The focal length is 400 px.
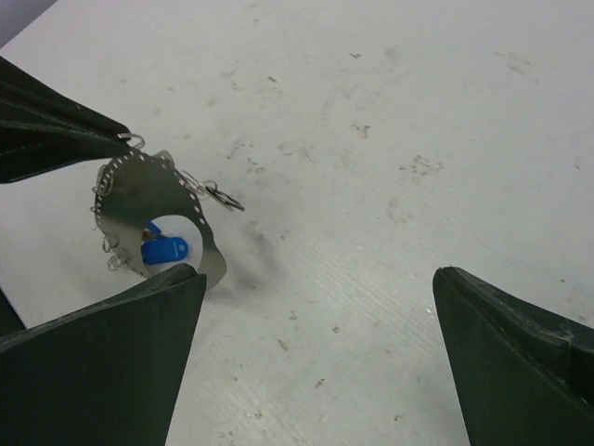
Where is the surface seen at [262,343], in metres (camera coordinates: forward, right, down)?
(0.331, -0.028, 0.098)

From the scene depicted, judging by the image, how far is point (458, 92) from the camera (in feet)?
1.22

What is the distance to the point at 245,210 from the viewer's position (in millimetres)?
384

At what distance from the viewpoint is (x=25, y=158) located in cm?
24.1

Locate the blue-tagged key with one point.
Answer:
(164, 249)

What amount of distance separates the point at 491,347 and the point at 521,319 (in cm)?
1.3

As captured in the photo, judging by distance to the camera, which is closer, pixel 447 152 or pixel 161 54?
pixel 447 152

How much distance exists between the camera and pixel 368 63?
41.4 cm

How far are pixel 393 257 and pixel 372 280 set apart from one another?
0.083 ft

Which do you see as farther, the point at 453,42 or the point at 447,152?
the point at 453,42

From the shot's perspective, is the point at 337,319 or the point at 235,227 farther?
the point at 235,227

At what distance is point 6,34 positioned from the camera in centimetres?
61.6

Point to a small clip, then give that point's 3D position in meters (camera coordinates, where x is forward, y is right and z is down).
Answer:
(226,197), at (0.394, -0.067, -0.025)

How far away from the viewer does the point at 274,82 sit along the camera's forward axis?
1.434 ft

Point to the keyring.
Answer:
(143, 181)

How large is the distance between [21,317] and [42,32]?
41.3cm

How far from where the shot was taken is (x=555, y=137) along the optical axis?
0.33m

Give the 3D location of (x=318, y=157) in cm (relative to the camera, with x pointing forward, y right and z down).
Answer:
(38.6, 2.1, -6.3)

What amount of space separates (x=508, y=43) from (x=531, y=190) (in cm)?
16.2

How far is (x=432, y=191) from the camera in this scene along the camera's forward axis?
1.121ft
